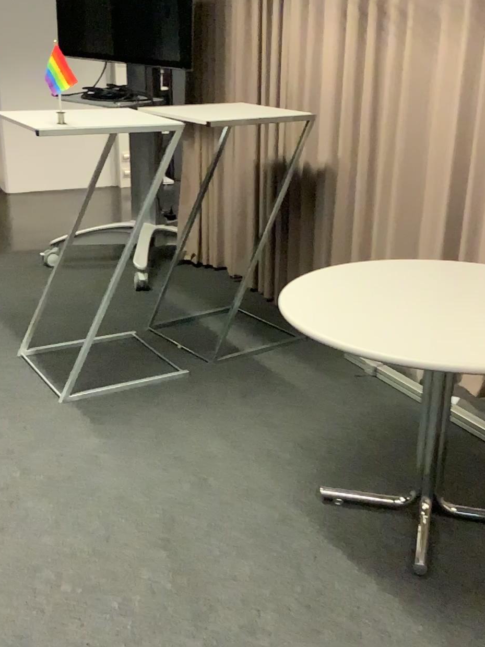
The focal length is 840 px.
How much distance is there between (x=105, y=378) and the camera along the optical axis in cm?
368

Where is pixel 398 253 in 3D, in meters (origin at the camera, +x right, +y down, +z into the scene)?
(0.68, -0.30, 3.63)

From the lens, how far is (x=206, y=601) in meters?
2.26

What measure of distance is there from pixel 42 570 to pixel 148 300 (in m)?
2.29

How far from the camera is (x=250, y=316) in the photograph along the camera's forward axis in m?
4.42

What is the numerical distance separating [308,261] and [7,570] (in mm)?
2393

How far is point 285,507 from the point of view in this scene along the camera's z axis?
2.72 meters

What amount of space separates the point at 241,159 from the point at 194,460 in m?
2.40

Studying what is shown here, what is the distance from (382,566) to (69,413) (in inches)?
58.0

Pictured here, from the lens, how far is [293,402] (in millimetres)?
3469

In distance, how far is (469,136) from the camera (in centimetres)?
319

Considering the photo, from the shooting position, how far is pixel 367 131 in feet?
12.3

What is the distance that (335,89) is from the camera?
12.9ft

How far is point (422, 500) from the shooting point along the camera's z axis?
2.59 m

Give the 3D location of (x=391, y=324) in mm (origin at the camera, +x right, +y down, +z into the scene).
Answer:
(407, 2, 2284)

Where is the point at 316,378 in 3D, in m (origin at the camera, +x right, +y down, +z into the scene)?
(0.33, 0.24, 3.68)
